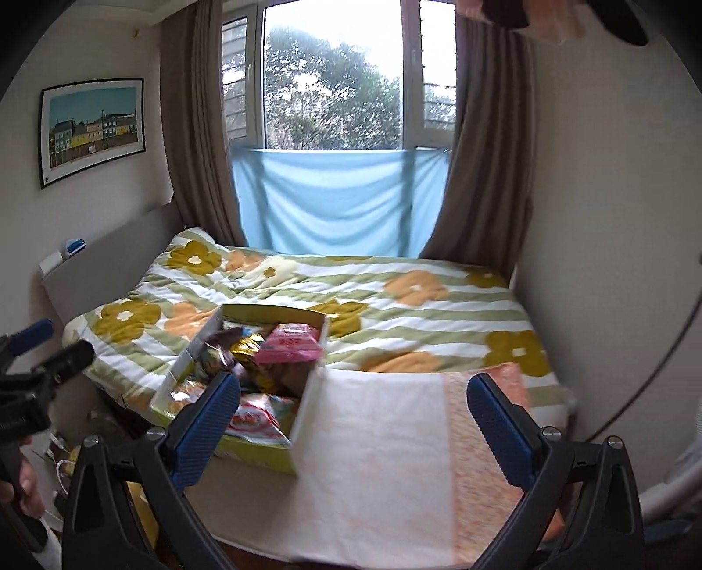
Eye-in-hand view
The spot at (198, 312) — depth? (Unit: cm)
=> 100.5 centimetres.
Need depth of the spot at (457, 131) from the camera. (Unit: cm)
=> 114.3 centimetres.
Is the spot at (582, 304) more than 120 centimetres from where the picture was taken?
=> No.
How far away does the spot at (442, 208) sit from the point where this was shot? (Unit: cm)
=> 133.3 centimetres.
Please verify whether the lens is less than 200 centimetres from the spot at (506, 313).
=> Yes.
